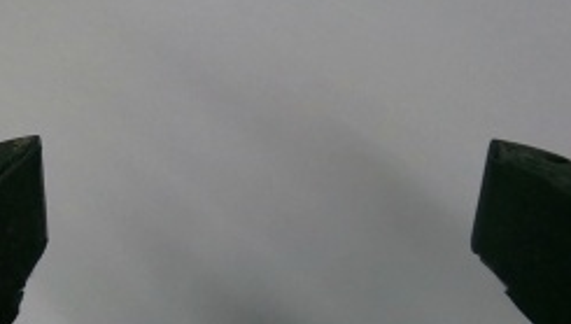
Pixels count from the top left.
Estimate the distance that separates the surface at (453, 145) and the surface at (476, 12). Measure in cm. Answer: ~7.0 centimeters.
Checking: how far is the surface at (418, 40) from my camera right now, in cm? Answer: ~21.3 centimeters.
Between the surface at (68, 285) and the surface at (471, 192), how much farther out is the latter, in cm? Answer: ~2.7 centimeters.
Which one is closer up, the surface at (383, 26) or the surface at (194, 283)? Answer: The surface at (194, 283).
Please give distance of the surface at (194, 283) from the surface at (383, 26). Measure in cm. Answer: ~13.0 centimeters.
So how far is the surface at (471, 192) from the surface at (418, 40), in cm? Answer: ~6.8 centimeters.
depth from camera for the surface at (476, 12)
Measure in cm. Answer: ~22.3 centimeters.
In this photo, does the surface at (453, 145) lie less than 28 centimeters from the point the shot was taken from? Answer: Yes.
